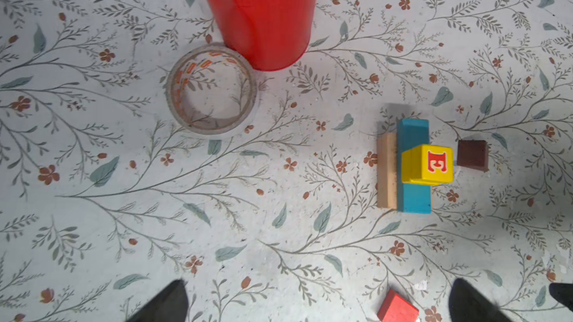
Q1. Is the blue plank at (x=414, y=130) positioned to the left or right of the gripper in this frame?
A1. Right

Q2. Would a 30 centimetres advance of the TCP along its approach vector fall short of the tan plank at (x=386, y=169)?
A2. No

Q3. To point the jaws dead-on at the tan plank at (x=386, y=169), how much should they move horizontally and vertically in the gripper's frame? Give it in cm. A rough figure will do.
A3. Right 8 centimetres, then down 6 centimetres

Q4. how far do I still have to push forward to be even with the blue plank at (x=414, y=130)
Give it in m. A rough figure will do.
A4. 0.19 metres

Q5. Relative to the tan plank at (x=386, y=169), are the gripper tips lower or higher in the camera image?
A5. Lower

